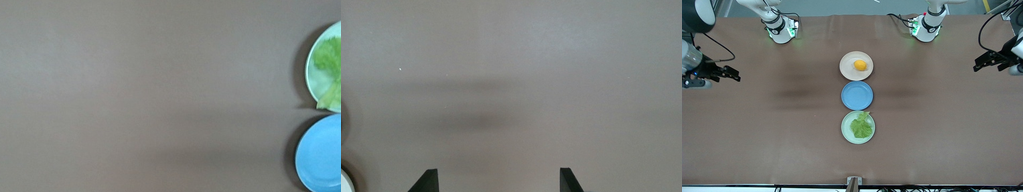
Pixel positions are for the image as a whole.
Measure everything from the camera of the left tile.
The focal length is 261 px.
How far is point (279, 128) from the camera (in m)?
0.609
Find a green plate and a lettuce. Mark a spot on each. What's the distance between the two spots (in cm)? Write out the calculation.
Green plate: pixel (315, 87), depth ≈ 58.2 cm
Lettuce: pixel (335, 67), depth ≈ 56.4 cm
Difference in the image plane ≈ 5.1 cm
Depth difference = 58.2 - 56.4 = 1.8 cm
Straight-line distance = √(difference in the image plane² + depth difference²) = √(5.1² + 1.8²) = 5.4 cm
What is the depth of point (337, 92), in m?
0.576
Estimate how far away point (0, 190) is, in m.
0.629
